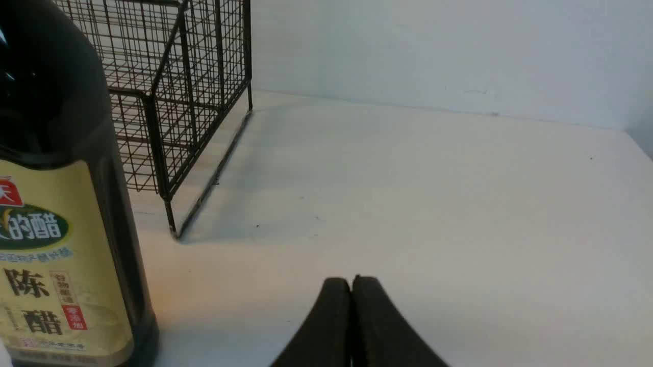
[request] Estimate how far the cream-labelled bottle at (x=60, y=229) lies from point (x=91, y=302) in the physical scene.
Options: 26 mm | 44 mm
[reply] 44 mm
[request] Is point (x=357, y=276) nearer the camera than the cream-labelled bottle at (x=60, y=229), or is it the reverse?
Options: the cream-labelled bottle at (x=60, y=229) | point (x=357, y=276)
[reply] the cream-labelled bottle at (x=60, y=229)
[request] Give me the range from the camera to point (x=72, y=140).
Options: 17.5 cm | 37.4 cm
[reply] 17.5 cm
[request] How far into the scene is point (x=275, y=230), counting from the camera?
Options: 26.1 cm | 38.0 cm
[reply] 38.0 cm
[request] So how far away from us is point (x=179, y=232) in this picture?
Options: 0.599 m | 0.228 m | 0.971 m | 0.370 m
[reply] 0.370 m
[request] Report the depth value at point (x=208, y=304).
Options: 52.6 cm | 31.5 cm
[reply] 31.5 cm
